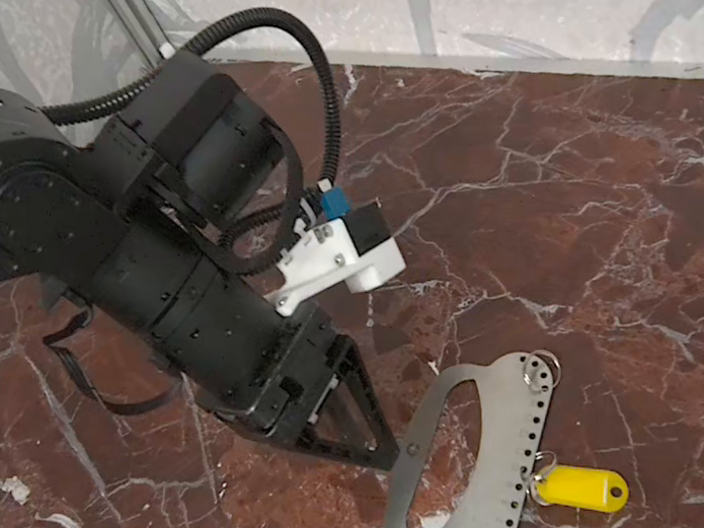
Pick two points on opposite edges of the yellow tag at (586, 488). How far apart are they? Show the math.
True span ≈ 4.9 cm
Opposite edges: (536, 482), (627, 494)
Apparent span = √((627 − 536)² + (494 − 482)²) = 92 px
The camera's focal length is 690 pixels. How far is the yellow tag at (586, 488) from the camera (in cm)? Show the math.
Distance from the camera = focal length × true span / apparent span = 690 × 4.9 / 92 = 36.8 cm
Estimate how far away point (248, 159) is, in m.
0.342
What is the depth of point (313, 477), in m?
0.448
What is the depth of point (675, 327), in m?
0.420
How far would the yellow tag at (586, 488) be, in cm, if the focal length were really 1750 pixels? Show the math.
Distance from the camera = focal length × true span / apparent span = 1750 × 4.9 / 92 = 93.2 cm
